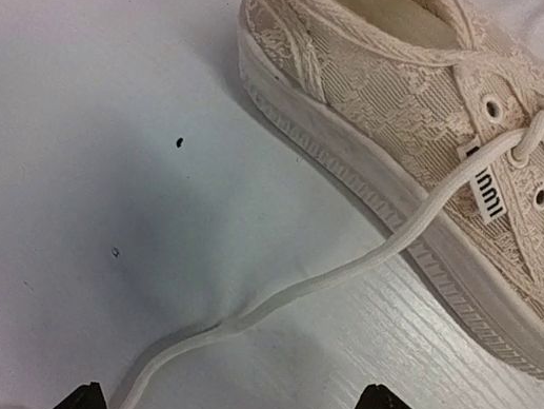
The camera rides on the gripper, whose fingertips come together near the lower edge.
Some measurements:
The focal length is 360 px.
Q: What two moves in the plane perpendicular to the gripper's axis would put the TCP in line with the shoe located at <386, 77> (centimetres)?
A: In the gripper's frame, pointing the fingers straight at the shoe located at <386, 77> calls for a shift of 4.1 cm right and 8.6 cm up.
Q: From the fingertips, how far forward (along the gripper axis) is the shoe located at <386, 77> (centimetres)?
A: The fingertips would draw even with the shoe located at <386, 77> after a forward move of 3.5 cm.
